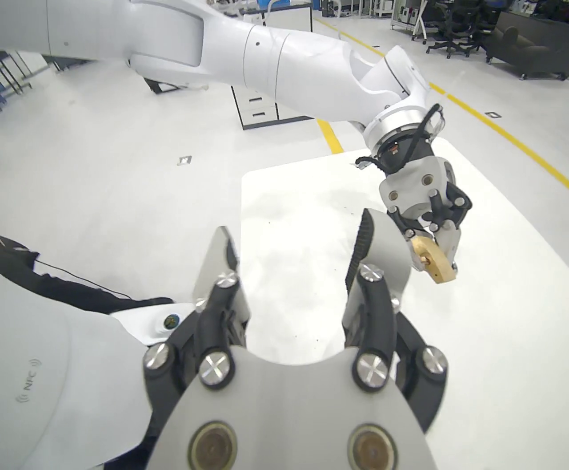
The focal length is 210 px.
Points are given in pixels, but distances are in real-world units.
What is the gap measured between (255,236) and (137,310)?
1.956ft

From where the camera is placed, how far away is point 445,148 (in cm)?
56.6

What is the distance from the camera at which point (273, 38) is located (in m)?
0.235

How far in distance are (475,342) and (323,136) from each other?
1921 millimetres

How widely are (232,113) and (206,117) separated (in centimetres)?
34.1

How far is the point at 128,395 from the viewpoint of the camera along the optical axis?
0.292m

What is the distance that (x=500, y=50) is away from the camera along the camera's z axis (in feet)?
8.758

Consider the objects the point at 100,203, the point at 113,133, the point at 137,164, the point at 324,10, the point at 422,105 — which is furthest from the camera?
the point at 324,10

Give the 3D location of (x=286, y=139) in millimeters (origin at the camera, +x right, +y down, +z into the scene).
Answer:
(-29, -819, 1984)

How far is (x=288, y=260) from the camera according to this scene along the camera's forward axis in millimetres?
424

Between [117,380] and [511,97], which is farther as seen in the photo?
[511,97]

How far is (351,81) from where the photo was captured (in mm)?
239

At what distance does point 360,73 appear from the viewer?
0.266 m

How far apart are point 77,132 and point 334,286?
4.424 m

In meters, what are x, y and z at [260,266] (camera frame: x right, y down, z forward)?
(-0.057, 0.081, 0.424)

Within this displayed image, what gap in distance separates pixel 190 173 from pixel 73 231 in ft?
3.547

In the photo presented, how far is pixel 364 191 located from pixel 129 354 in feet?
1.870

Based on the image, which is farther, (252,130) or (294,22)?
(252,130)

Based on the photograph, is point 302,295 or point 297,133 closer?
point 302,295

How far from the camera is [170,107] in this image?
298.3 centimetres

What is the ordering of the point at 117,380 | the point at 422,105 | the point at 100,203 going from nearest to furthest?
the point at 422,105
the point at 117,380
the point at 100,203

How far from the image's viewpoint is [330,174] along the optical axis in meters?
0.561

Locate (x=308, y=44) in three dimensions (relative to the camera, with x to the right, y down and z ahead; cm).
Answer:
(2.1, -21.0, 23.4)
